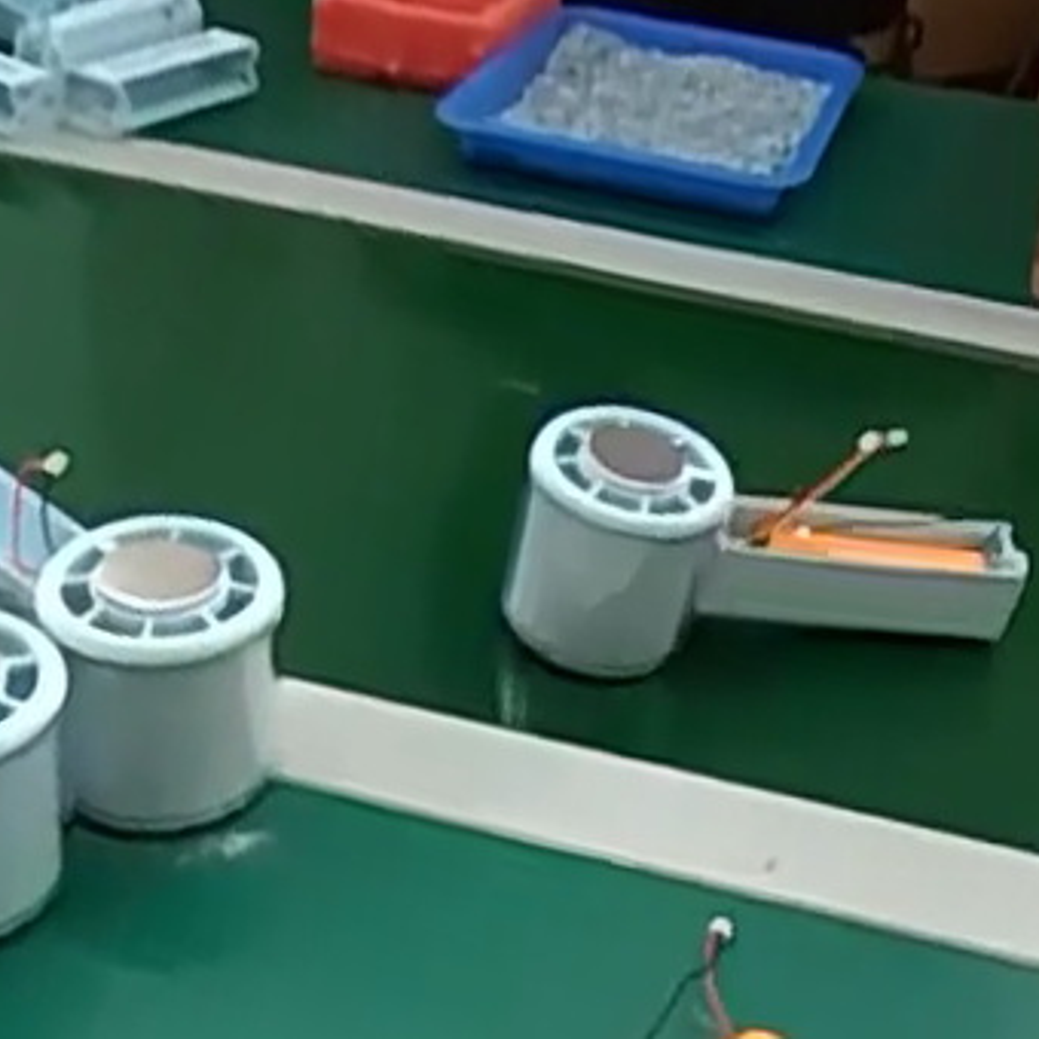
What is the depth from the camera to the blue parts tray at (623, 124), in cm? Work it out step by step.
Edges: (449, 87), (824, 157)
Physical span parallel to the image plane ≈ 19.6 cm
Apparent span = √((824 − 449)² + (157 − 87)²) = 381 px
Focal length ≈ 1900 px
Distance from the camera = focal length × physical span ÷ apparent span = 1900 × 19.6 ÷ 381 = 97.7 cm
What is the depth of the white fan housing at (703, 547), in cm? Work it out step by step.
Edges: (524, 464), (1013, 616)
Physical span parallel to the image plane ≈ 15.4 cm
Apparent span = √((1013 − 524)² + (616 − 464)²) = 512 px
Distance from the camera = focal length × physical span ÷ apparent span = 1900 × 15.4 ÷ 512 = 57.1 cm
